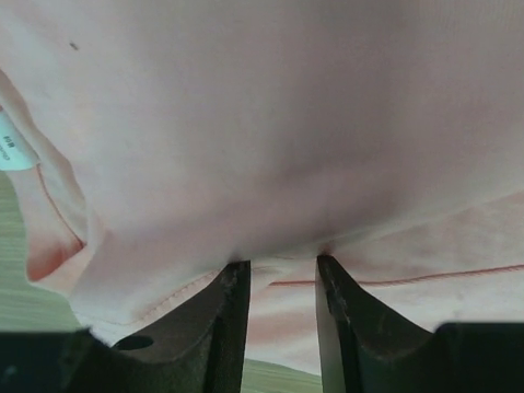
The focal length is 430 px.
If the pink cloth at (421, 114) slid sideways at a constant speed, which way, left or right, would get it out of the photo sooner?
A) left
B) right
B
If x were measured rightward from the left edge, which of the pink cloth at (421, 114) and the image centre would have the higher x, the object or the centre?
A) the centre
B) the object
B
